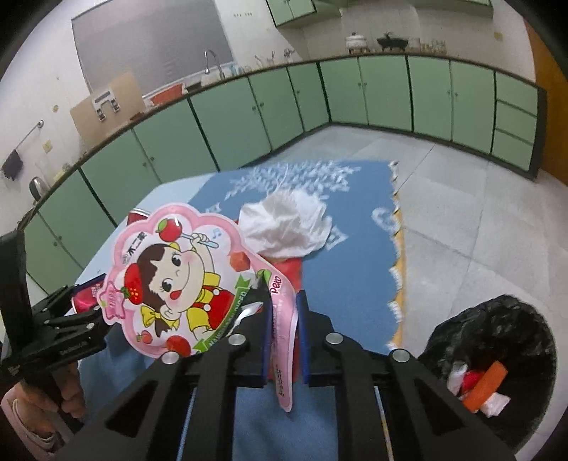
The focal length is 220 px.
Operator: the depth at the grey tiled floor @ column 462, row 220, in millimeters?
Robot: About 780mm.
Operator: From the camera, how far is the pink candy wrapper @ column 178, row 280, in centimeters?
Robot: About 13.7cm.
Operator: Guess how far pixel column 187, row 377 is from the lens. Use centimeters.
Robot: About 6.4cm.
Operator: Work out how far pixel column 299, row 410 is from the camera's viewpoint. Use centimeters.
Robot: About 10.9cm.
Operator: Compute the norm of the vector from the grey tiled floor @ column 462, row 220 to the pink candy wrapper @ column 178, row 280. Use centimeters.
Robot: About 112.9cm.
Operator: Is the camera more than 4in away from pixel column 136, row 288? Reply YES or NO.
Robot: YES.
